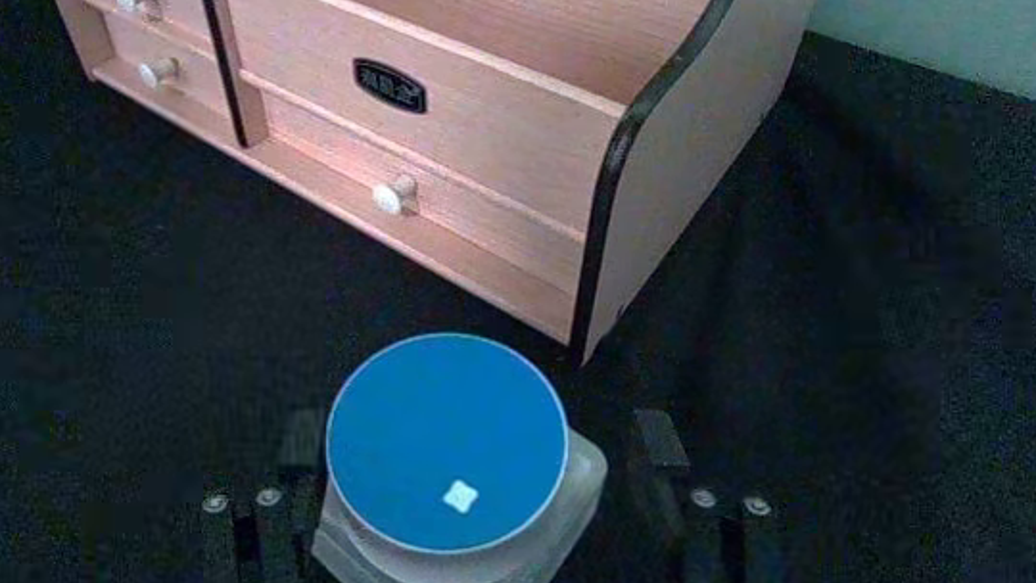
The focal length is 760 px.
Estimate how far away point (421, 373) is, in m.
0.176
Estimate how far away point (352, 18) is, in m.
0.236
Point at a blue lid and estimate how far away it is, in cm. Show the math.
Position in the image: (446, 443)
Endpoints: (327, 443), (566, 443)
Size in pixels = 566 − 327 = 239 px
Physical size ≈ 5.2 cm
Depth = focal length × physical size ÷ size in pixels = 760 × 5.2 ÷ 239 = 16.5 cm
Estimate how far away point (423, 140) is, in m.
0.249
